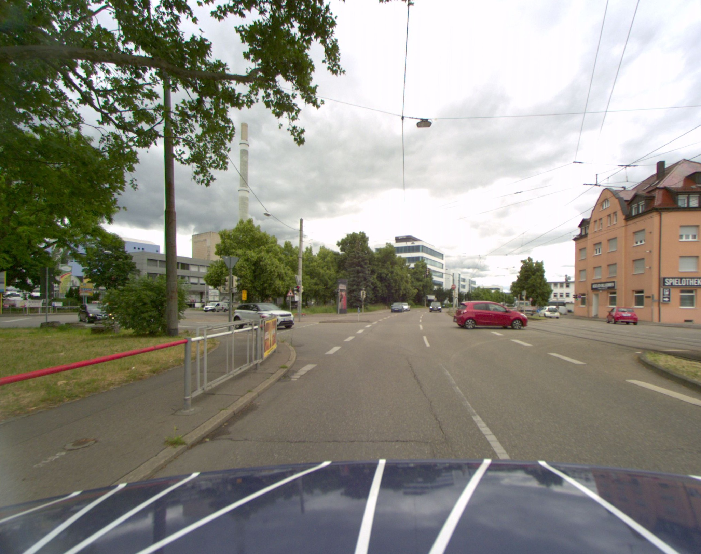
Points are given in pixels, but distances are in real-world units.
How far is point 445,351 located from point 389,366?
2867 millimetres

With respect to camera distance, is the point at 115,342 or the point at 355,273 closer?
the point at 115,342

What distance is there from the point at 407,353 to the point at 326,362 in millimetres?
2701

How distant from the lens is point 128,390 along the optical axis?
19.1 ft

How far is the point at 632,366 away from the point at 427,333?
8.88 meters

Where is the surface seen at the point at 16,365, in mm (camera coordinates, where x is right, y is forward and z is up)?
(-7644, 7920, -2093)

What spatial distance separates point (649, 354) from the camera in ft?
27.6

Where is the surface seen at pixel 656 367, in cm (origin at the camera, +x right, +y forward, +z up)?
(692, 616, -202)

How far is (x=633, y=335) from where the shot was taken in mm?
15219

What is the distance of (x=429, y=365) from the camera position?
7894 millimetres

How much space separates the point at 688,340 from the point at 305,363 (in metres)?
17.8

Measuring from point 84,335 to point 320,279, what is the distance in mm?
54398

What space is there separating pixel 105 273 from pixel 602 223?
71.3 meters

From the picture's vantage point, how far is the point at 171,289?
13010 millimetres

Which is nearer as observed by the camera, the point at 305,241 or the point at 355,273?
the point at 305,241

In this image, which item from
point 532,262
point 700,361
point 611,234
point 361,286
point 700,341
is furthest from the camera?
point 532,262

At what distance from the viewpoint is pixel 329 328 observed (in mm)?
19149

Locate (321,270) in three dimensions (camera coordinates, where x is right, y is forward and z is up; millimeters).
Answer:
(-5912, 69467, 1269)

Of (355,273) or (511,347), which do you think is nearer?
(511,347)

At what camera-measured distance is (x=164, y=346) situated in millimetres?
11022

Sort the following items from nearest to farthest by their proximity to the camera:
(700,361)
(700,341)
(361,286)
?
(700,361)
(700,341)
(361,286)

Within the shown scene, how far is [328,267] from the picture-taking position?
75.5 meters

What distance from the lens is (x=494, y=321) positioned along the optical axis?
597 inches
